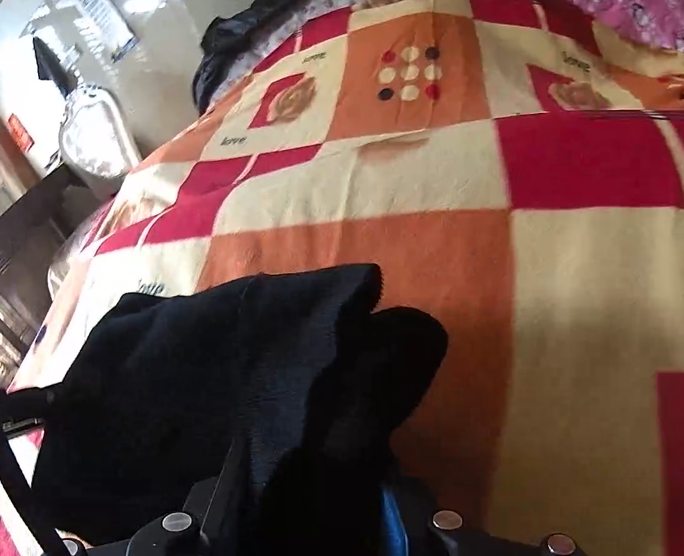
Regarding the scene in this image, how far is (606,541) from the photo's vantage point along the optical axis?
3.73 inches

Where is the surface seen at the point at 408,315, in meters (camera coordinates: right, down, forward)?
(0.022, 0.012, 0.128)

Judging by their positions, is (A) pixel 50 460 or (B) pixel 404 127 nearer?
(A) pixel 50 460

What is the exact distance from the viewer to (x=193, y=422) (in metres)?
0.131

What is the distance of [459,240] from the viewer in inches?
9.07

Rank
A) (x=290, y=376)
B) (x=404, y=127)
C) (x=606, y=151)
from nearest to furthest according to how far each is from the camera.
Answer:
(x=290, y=376) < (x=606, y=151) < (x=404, y=127)

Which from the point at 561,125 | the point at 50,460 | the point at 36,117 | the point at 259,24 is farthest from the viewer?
the point at 36,117

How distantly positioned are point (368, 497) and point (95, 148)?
1835 mm

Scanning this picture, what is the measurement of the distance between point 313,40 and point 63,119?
1.369 m

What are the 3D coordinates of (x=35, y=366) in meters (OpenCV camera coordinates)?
(-0.421, 0.103, 0.397)

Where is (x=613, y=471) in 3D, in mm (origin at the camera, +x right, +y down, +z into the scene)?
(117, 72, 116)

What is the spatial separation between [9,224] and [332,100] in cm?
154.8

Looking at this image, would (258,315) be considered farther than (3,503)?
No

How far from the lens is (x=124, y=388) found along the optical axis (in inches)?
6.44

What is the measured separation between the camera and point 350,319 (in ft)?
0.403

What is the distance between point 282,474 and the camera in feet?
0.306

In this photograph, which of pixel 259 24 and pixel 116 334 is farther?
pixel 259 24

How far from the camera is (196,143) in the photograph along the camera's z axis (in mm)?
733

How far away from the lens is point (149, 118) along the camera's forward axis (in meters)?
1.493

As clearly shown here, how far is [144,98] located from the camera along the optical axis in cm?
143.7

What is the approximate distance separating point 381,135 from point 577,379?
457 millimetres

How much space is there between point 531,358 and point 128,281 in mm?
404

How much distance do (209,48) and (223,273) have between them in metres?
0.937
